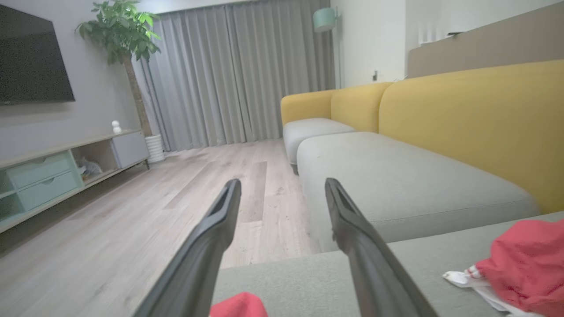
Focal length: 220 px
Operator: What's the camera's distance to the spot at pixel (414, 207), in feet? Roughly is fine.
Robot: 2
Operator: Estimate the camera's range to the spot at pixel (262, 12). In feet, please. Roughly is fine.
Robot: 10
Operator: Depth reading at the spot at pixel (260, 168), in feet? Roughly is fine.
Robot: 7
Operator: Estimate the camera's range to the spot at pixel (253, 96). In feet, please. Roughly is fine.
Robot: 11
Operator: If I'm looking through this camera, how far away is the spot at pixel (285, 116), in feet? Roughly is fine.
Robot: 9
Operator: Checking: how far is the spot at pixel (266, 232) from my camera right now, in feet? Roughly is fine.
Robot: 4
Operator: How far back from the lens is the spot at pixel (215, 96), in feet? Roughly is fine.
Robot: 11
